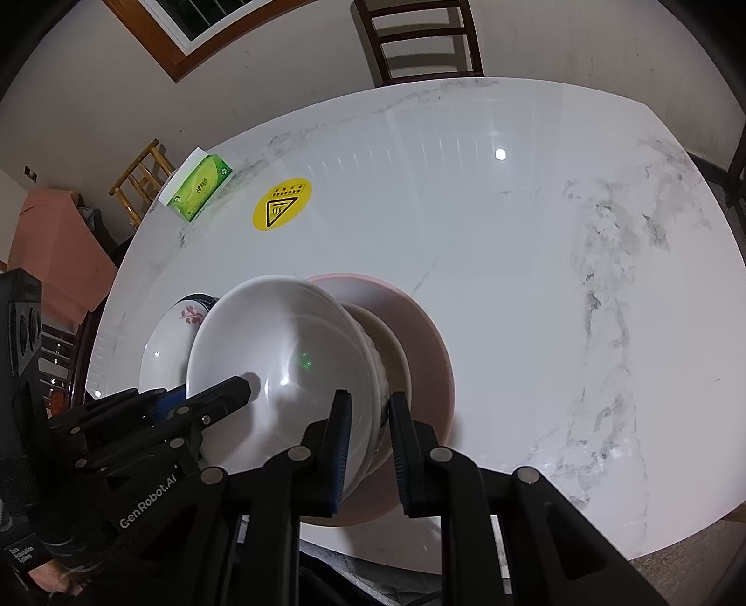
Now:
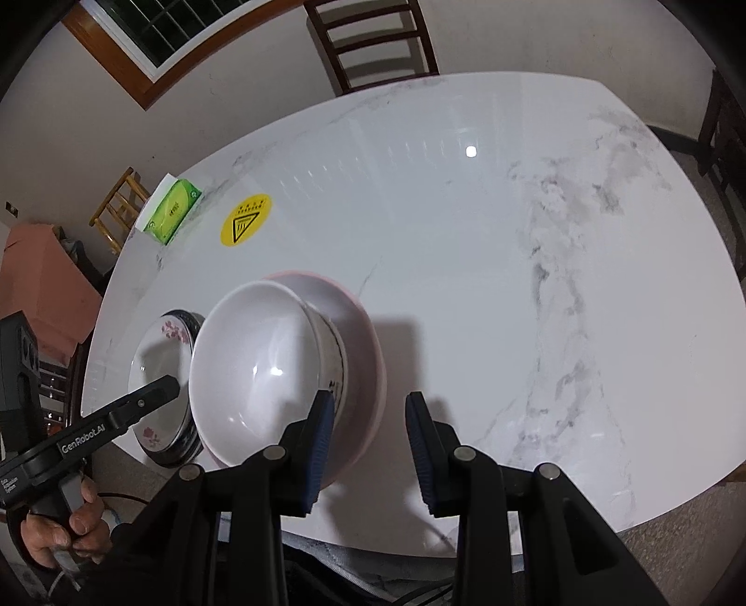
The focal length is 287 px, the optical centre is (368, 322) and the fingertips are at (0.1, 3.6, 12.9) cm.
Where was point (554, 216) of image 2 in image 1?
[608, 243]
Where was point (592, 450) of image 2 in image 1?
[619, 482]
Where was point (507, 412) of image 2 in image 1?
[549, 440]
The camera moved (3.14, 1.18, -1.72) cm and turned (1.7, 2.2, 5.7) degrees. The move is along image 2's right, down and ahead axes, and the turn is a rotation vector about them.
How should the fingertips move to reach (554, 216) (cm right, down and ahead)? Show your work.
Match in image 1: (608, 243)
Lens distortion: too large to triangulate
Estimated depth ~ 22.8 cm
Right of the camera ~ 18.6 cm
Down from the camera ~ -10.7 cm
Offset = (right, down, depth) - fingertips = (18.6, -10.7, 22.8) - (0.1, 3.6, 12.9) = (18.5, -14.3, 9.9) cm
If I closed now, would that point be between the fingertips? no
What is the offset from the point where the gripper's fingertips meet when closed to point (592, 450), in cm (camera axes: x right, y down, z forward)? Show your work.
Match in image 1: (619, 482)
Lens distortion: too large to triangulate
Estimated depth ~ 15.2 cm
Right of the camera ~ 17.1 cm
Down from the camera ~ 9.7 cm
Offset = (right, down, depth) - fingertips = (17.1, 9.7, 15.2) - (0.1, 3.6, 12.9) = (17.0, 6.1, 2.3) cm
If I closed now, would that point be between the fingertips? no
